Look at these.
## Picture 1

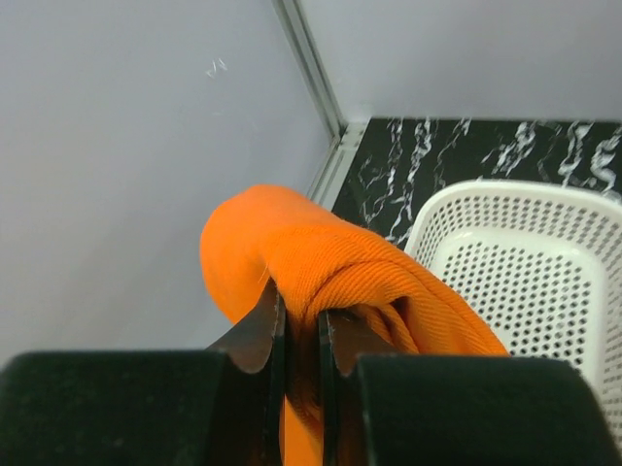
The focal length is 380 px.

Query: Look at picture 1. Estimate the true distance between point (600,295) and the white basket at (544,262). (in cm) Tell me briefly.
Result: Just about 6.8 cm.
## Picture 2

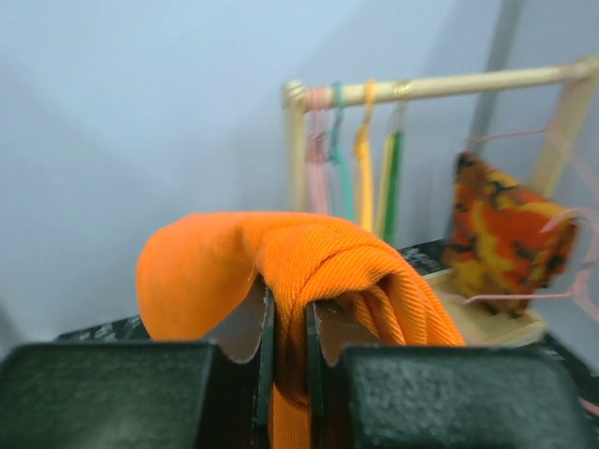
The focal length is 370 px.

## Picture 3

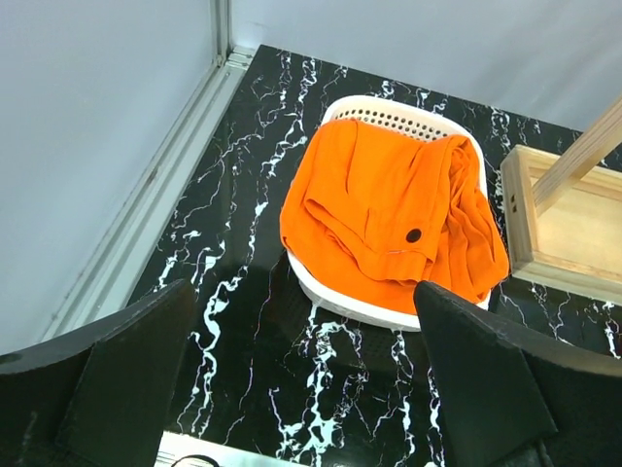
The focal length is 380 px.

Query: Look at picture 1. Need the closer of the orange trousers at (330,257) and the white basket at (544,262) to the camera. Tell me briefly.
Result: Should be the orange trousers.
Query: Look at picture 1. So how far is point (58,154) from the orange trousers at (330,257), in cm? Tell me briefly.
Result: 35.3 cm or so.
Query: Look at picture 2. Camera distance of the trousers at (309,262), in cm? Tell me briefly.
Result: 10.0 cm or so.
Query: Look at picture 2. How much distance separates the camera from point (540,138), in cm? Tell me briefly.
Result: Around 82.2 cm.
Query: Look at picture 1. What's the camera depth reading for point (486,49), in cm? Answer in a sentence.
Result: That's 54.0 cm.
